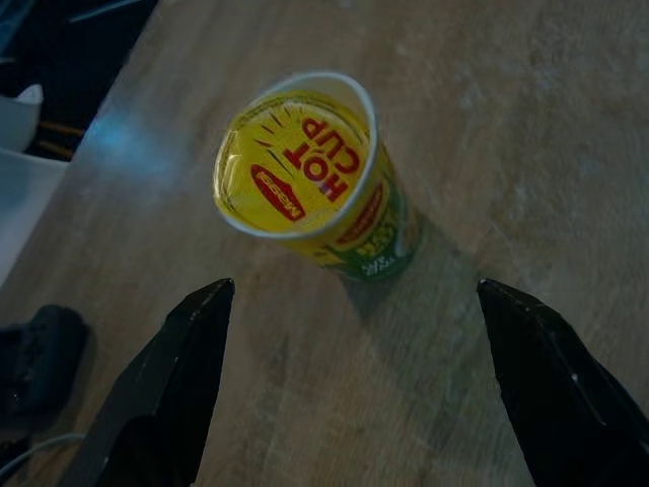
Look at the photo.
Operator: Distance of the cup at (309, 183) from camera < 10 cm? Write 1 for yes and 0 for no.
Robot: 0
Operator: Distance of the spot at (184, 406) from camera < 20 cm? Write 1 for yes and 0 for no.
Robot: 1
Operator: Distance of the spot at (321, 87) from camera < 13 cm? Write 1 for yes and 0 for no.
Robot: 0
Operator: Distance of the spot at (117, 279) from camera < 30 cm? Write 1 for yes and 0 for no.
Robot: 0
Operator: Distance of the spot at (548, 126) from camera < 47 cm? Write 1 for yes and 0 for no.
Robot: 1
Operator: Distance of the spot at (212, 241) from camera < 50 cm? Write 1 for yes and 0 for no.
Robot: 1
